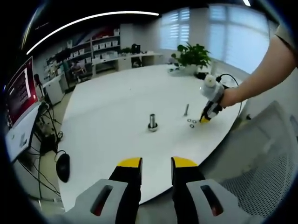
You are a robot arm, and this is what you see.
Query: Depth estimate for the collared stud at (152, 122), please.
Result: The depth is 13.5 inches.
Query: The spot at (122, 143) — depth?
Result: About 12.5 inches.
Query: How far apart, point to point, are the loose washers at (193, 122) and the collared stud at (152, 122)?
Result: Approximately 7.4 inches.
